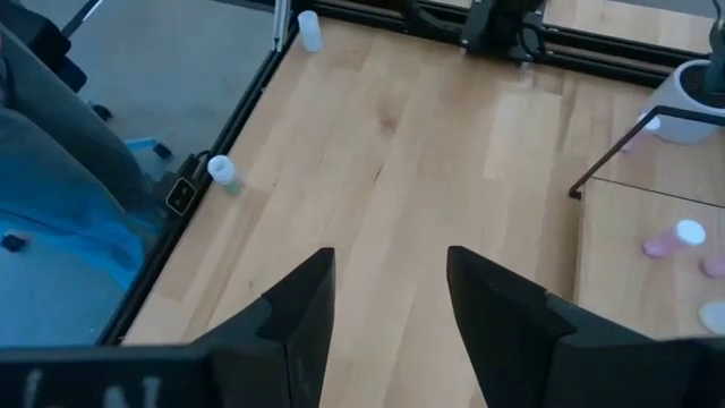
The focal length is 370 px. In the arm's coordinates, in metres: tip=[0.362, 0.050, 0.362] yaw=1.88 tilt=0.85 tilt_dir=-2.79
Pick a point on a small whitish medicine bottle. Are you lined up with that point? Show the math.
Small whitish medicine bottle: pixel (220, 166)
Where the gripper would land if lowered straight down: (381, 361)
Error right in the picture: about -0.215 m
Error up in the picture: about 0.239 m
Picture right, in the arm's axes = (cos(yaw), sin(yaw)) = (cos(1.88), sin(1.88)) = (-0.304, 0.953)
Picture up, in the arm's axes = (-sin(yaw), cos(yaw)) = (-0.953, -0.304)
Move = error right * picture right + error up * picture up = -0.215 * (-0.304, 0.953) + 0.239 * (-0.953, -0.304) = (-0.162, -0.278) m
Goal = tip + move = (0.362, 0.050) + (-0.162, -0.278) = (0.200, -0.228) m
Distance to move = sqrt((-0.162)^2 + (-0.278)^2) = 0.322 m
Lined up (within 0.02 m)? 0.322 >= 0.02, so no
